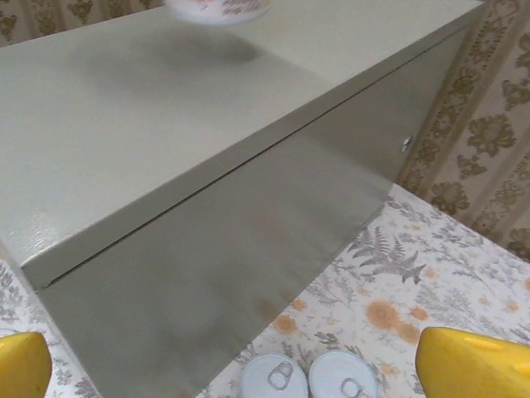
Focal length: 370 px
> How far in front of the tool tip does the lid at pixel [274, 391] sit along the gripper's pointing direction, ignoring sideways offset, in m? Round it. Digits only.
0.20
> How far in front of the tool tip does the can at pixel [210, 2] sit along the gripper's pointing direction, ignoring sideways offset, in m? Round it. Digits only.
0.18
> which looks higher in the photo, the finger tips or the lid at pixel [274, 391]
the finger tips
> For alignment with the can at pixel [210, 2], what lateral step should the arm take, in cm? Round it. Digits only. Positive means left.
1
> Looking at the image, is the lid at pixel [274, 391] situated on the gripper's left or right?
right
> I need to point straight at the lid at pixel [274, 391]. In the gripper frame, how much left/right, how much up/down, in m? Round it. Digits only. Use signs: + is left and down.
(-0.05, 0.27)
